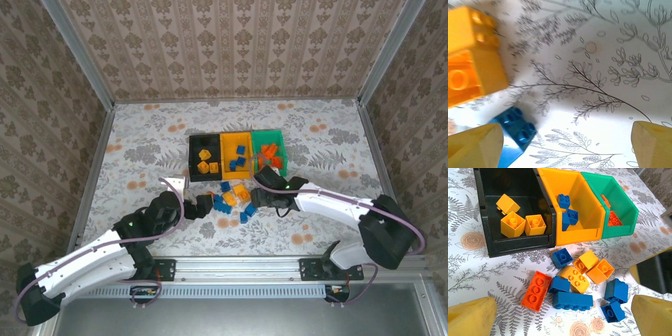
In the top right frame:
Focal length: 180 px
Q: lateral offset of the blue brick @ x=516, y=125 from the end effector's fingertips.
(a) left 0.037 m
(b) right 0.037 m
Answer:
(a) left 0.037 m
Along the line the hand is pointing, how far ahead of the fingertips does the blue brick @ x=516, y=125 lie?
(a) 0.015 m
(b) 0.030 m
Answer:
(b) 0.030 m
